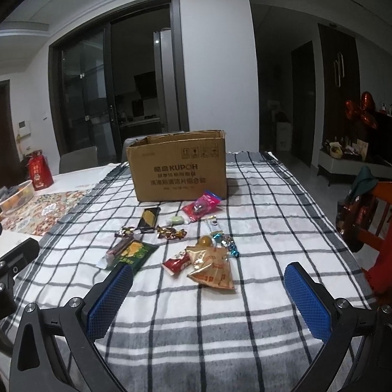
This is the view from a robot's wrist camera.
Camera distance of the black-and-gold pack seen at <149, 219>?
The scene depth at the black-and-gold pack seen at <149, 219> is 39.4cm.
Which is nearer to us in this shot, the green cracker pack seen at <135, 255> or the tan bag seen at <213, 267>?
Between the green cracker pack seen at <135, 255> and the tan bag seen at <213, 267>, the one that comes first in depth is the tan bag.
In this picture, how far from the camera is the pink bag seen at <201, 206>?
In camera coordinates, the pink bag seen at <201, 206> has a depth of 40.1cm.
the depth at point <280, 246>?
The distance between the lens and point <280, 246> is 29.2cm.
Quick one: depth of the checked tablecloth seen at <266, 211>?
The photo places the checked tablecloth seen at <266, 211> at a depth of 39.2cm.
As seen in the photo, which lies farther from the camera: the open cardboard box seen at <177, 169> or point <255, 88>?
Seen from the camera, of the open cardboard box seen at <177, 169> and point <255, 88> the further one is point <255, 88>.
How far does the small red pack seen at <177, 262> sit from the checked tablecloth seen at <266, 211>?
The real-world distance between the checked tablecloth seen at <266, 211> and the small red pack seen at <177, 262> is approximately 23.3cm.
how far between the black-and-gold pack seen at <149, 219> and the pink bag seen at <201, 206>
Going straight from the black-and-gold pack seen at <149, 219> to the pink bag seen at <201, 206> covers 11.8cm.
